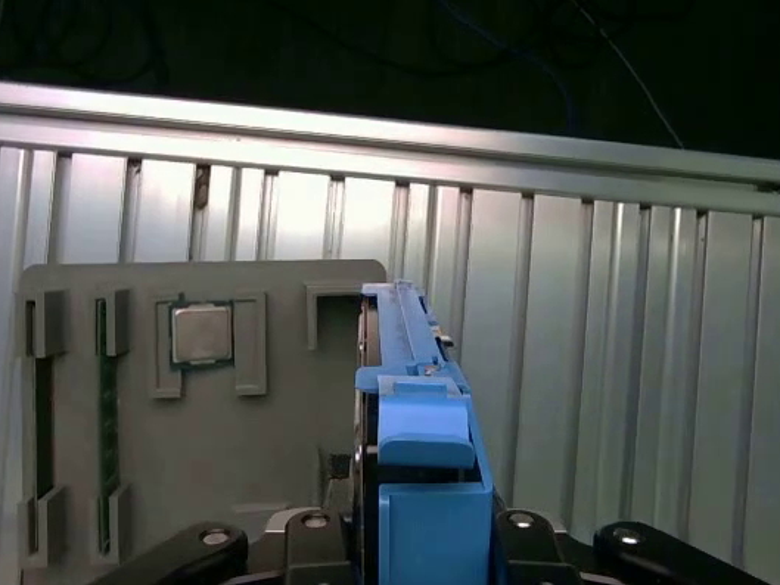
Taking the disk as reference, the grey holder tray located at (199, 485) appears on the left side in the photo.
the disk is the destination; in depth from the camera, the processor chip goes closer
Compared with the processor chip, the disk sits to the right in the photo.
depth from camera, the disk vs the grey holder tray located at (199, 485): closer
Sliding the grey holder tray located at (199, 485) over to the processor chip would move it in the image in this vertical direction: up.
